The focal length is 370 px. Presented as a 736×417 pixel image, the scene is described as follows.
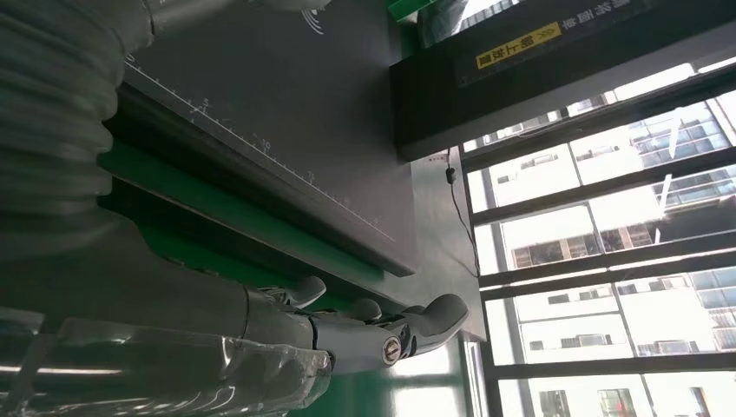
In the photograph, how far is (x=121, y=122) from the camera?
0.678 ft

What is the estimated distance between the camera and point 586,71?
0.393 metres

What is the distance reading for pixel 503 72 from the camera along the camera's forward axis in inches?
17.44

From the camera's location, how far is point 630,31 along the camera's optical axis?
379 mm

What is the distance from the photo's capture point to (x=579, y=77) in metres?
0.395

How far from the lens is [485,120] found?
438 millimetres

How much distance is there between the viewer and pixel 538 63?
0.423 metres

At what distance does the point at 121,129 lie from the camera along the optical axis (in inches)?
8.30

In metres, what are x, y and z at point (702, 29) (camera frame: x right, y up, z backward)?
(0.312, 0.171, -0.345)

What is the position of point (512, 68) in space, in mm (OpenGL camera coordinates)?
(173, 172, -440)

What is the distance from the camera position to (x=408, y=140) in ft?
1.581

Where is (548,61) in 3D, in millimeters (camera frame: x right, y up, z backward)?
(205, 172, -418)
